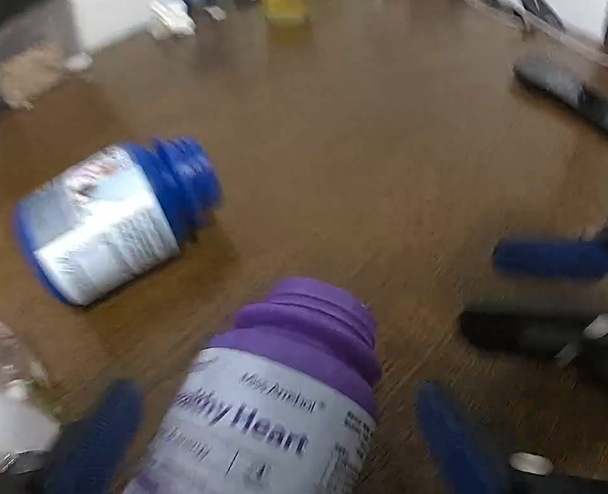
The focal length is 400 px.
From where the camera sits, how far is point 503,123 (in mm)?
285

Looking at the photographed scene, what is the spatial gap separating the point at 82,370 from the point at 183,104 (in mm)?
250

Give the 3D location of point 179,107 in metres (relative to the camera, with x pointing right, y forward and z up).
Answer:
(-0.109, 0.325, 0.125)

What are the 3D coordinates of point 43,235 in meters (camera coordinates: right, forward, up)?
(-0.114, 0.147, 0.007)

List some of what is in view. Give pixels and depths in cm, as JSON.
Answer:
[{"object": "purple bottle", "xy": [261, 444], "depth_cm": 8.3}]

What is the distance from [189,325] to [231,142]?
0.150 meters

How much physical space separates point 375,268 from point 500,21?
0.557 metres

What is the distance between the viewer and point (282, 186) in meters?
0.241

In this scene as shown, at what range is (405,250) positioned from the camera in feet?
0.666

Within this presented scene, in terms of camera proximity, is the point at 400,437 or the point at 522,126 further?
the point at 522,126

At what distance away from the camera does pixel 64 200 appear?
0.153 m

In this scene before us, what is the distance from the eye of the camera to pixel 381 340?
17.0 cm

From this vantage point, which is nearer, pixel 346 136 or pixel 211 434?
pixel 211 434

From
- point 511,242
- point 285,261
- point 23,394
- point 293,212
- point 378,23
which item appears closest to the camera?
point 23,394

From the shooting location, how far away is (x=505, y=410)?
0.143 metres

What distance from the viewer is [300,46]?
40.2cm

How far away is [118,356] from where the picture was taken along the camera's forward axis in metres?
0.170

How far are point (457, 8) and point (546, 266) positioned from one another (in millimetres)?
573
